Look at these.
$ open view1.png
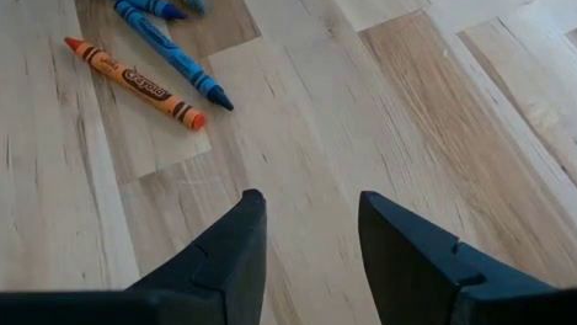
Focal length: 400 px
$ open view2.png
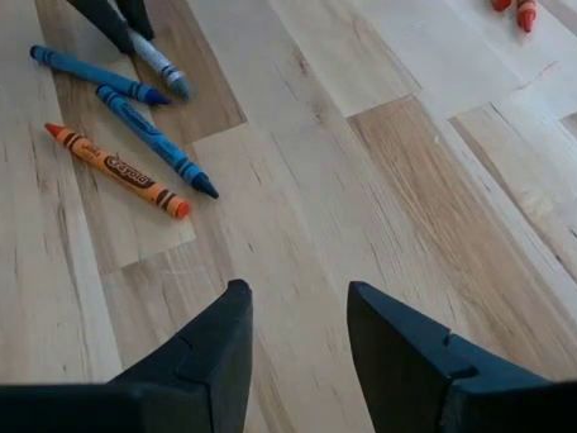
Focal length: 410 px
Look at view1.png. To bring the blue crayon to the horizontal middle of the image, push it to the right.
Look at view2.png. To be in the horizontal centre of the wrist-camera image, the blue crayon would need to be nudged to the right.
